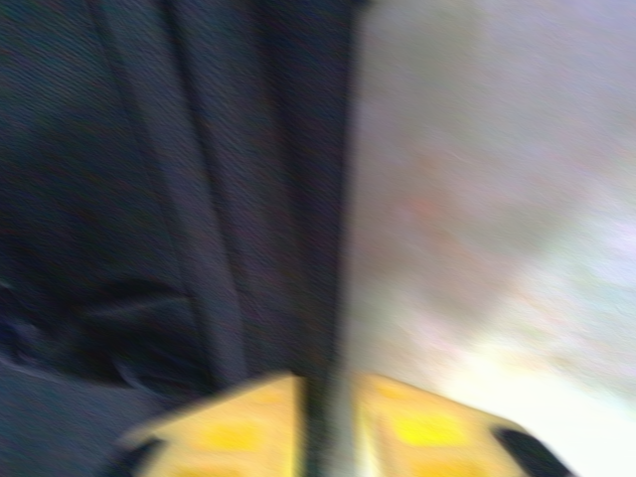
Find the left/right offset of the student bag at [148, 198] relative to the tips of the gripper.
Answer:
Left by 7.2cm.
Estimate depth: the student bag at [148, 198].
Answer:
About 15.7cm.
